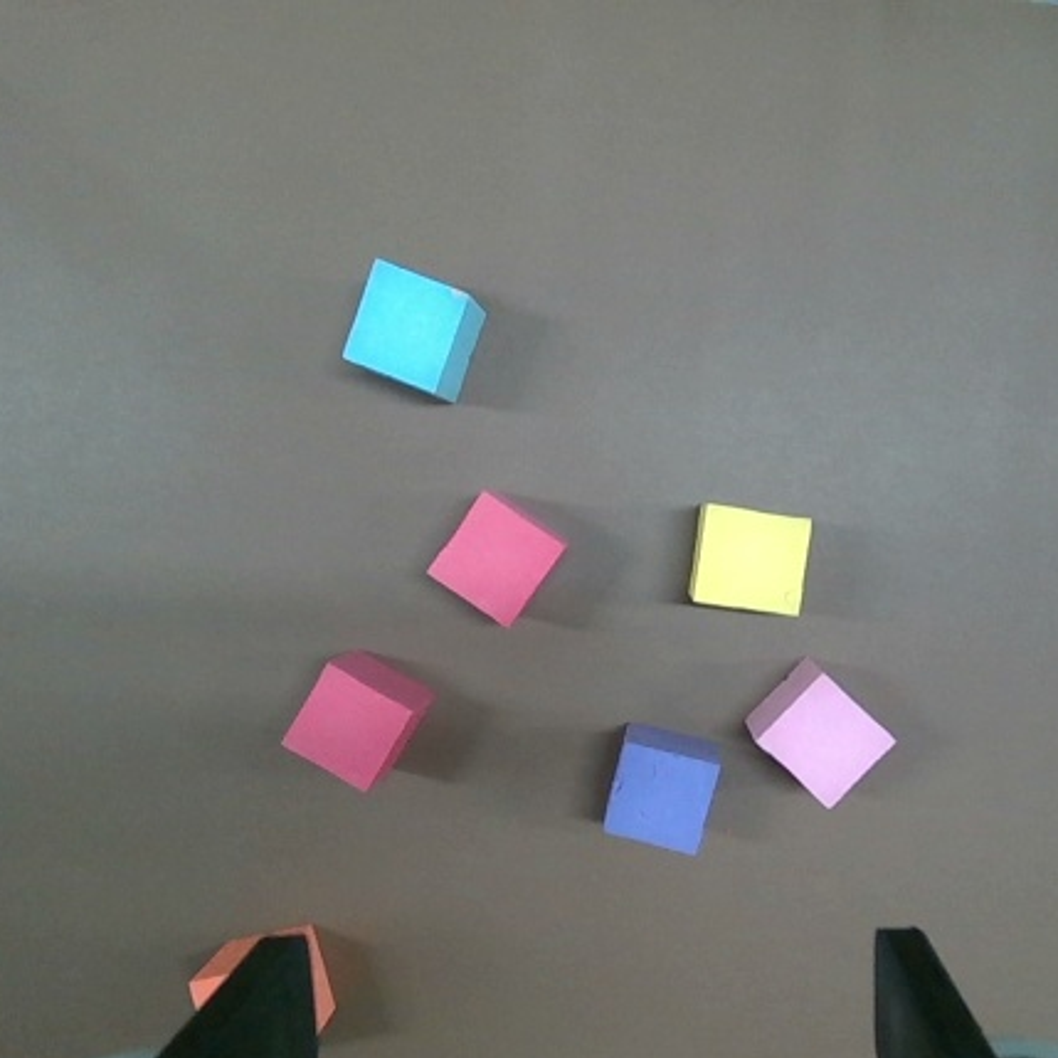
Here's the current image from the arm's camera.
* **the purple block located at (667, 775) depth (from camera) (cm):** 57.4
* **the light blue block located at (415, 326) width, estimated (cm):** 6.9
* **the pink block located at (496, 556) measured width (cm):** 5.6
* **the yellow block located at (748, 565) distance to camera (cm):** 56.2
* **the purple block located at (667, 775)_width (cm):** 6.1
* **the yellow block located at (748, 565) measured width (cm):** 6.4
* **the pink block located at (496, 556) camera distance (cm):** 56.2
